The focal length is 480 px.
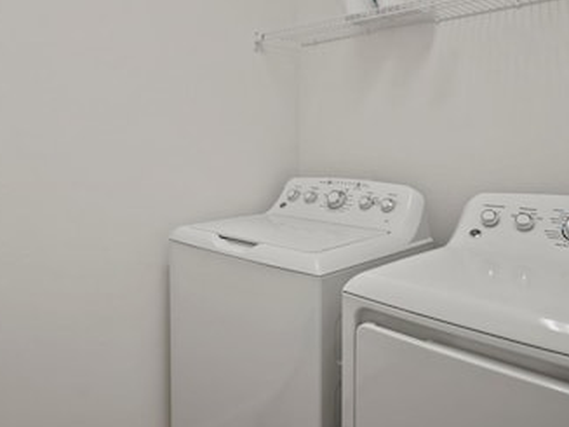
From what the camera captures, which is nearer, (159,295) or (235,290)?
(235,290)

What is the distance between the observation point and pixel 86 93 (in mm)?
1444

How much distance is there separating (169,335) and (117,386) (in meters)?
0.24

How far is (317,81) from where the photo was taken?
2138mm

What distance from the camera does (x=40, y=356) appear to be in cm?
145

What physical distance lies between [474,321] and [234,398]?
793 mm

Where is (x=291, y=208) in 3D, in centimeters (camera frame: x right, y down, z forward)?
(2, -3, 195)

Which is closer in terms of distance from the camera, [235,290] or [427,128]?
[235,290]

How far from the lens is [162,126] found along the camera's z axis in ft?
5.47

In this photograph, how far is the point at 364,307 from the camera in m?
1.16

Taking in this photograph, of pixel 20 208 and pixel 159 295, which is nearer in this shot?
pixel 20 208

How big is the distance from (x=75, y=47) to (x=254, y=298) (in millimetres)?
949

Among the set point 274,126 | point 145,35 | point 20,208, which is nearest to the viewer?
point 20,208

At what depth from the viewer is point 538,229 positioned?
1406 millimetres

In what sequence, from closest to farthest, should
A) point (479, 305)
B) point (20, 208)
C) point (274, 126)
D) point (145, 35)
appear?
point (479, 305), point (20, 208), point (145, 35), point (274, 126)

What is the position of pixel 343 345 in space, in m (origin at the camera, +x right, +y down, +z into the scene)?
(0.13, 0.30, 1.19)

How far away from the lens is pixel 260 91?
2026 millimetres

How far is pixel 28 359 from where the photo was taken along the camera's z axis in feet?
4.67

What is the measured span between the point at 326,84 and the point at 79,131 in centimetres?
111

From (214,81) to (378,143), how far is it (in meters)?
0.70

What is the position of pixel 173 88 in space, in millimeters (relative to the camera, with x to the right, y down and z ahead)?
(-412, -461, 1688)

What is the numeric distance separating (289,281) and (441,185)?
0.82 m

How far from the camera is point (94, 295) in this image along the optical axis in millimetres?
1557
